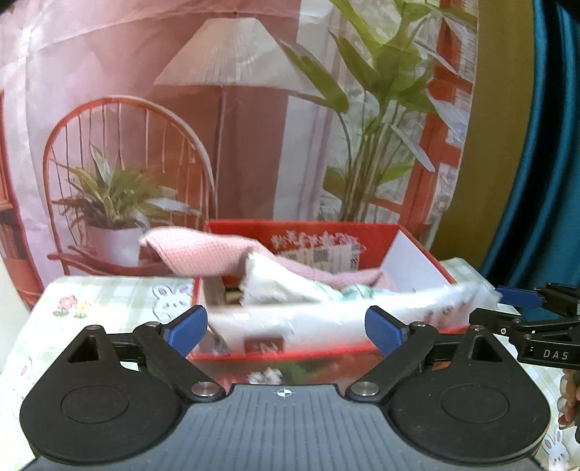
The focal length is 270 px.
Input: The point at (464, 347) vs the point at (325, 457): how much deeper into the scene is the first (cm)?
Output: 2.9 cm
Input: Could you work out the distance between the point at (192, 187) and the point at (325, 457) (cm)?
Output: 46.5 cm
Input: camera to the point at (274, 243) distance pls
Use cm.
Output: 38.4 cm
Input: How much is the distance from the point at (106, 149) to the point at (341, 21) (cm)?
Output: 47.4 cm
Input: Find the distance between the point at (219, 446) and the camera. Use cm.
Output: 4.0 cm
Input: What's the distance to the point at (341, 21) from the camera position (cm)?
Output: 32.5 cm
